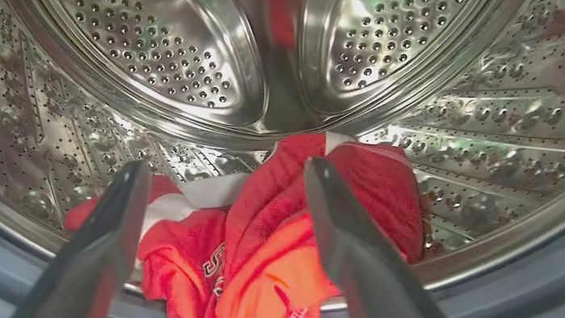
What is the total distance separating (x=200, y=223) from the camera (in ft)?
0.799

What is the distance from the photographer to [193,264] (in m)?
0.220

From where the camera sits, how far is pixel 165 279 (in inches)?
8.60

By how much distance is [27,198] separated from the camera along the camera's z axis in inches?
8.85

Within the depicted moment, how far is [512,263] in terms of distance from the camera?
20.1 cm

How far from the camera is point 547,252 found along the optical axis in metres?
0.187
